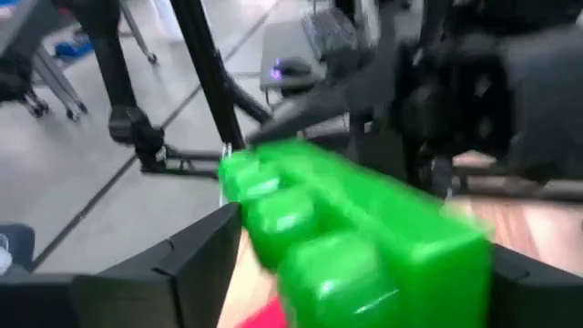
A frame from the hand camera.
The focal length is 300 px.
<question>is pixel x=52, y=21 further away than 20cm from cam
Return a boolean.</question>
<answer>true</answer>
